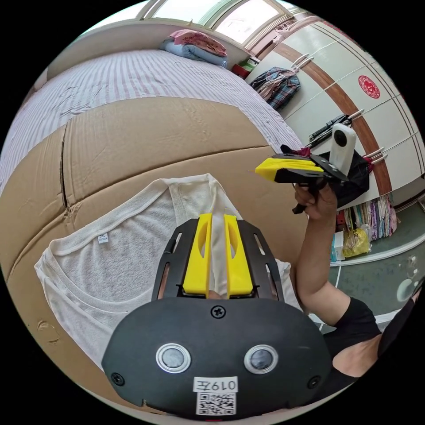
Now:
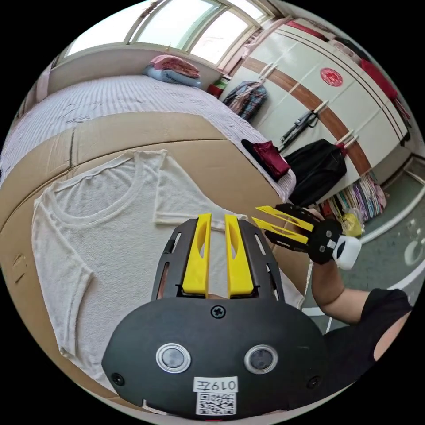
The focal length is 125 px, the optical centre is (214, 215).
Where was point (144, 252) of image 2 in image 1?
hidden
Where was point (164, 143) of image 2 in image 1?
[204, 156]
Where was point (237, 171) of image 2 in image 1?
[283, 196]
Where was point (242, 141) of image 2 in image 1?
[282, 146]
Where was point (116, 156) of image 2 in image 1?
[137, 188]
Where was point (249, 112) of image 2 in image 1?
[278, 101]
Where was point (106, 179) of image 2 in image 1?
[133, 238]
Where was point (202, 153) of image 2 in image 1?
[251, 174]
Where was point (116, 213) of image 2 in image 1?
hidden
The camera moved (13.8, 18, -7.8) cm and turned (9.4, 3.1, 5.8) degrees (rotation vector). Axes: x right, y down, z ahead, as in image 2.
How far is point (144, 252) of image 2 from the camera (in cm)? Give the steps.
Match in image 1: hidden, so can't triangulate
Depth by eye ~ 23.2 cm
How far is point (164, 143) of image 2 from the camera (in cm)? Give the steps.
Match in image 1: (204, 156)
Lens distortion: too large to triangulate
Depth by eye ~ 41.8 cm
